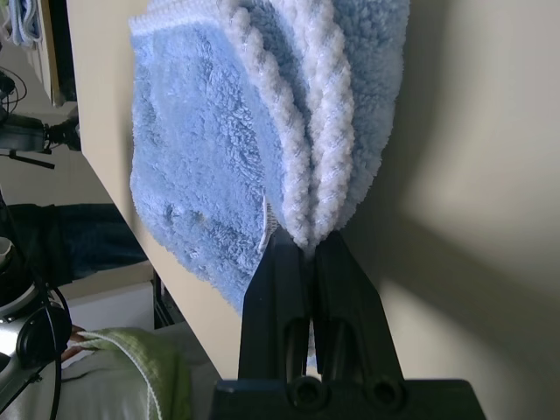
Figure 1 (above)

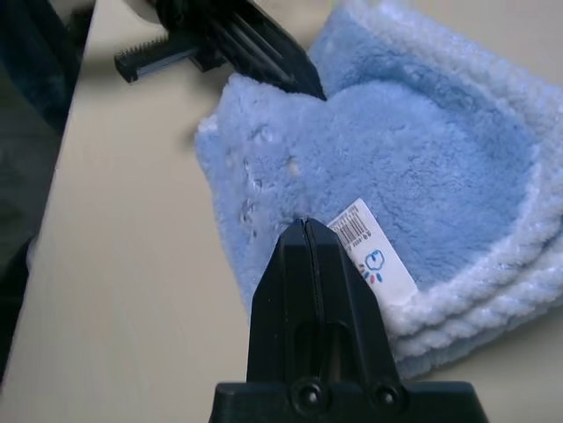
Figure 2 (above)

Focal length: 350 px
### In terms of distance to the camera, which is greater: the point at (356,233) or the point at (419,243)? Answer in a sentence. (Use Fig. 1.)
The point at (356,233) is more distant.

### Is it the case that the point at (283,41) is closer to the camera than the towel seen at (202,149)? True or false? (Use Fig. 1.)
True.

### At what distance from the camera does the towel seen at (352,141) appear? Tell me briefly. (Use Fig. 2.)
About 6.0 inches from the camera.

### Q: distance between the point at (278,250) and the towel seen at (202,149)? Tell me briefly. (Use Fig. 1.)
Looks like 2.7 inches.

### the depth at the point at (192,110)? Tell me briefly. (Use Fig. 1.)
5.8 inches or so.

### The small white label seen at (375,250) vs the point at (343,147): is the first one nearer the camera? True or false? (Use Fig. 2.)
True.

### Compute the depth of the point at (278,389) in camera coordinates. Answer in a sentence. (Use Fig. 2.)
I'd estimate 2.5 inches.

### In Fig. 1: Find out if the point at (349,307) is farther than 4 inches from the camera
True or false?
False.

